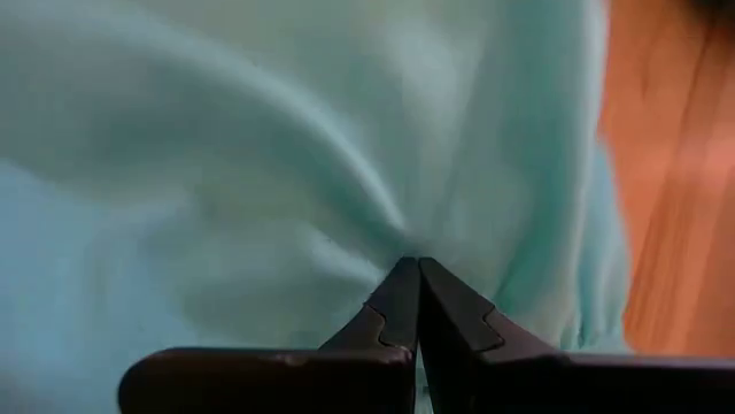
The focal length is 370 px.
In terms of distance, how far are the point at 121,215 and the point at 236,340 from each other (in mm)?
50

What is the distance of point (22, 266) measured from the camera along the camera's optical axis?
96 mm

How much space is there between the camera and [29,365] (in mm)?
94

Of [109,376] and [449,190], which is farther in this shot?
[449,190]

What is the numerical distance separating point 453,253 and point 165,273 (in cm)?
9.4

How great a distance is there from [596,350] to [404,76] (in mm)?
143

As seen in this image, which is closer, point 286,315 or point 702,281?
point 286,315

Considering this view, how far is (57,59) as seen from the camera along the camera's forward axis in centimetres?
9.9

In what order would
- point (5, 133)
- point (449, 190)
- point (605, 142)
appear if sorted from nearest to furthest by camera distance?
point (5, 133), point (449, 190), point (605, 142)

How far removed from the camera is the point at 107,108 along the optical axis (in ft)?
0.341

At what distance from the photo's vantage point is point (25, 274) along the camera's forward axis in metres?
0.096

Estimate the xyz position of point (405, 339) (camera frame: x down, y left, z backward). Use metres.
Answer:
(0.021, -0.006, -0.062)

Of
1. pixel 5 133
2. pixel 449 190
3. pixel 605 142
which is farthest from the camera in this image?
pixel 605 142

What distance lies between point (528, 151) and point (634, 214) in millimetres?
87

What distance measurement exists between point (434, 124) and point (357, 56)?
0.035 m

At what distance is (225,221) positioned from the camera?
0.115 m

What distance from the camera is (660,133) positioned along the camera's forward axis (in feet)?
0.647

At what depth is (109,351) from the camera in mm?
102

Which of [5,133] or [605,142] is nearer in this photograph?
[5,133]

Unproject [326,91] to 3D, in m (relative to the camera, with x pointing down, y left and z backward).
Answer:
(-0.039, 0.015, -0.123)

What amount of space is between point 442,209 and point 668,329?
0.501ft

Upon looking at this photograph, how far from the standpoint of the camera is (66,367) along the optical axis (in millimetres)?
97

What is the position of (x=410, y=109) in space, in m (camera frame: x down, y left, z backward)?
(-0.035, -0.014, -0.130)
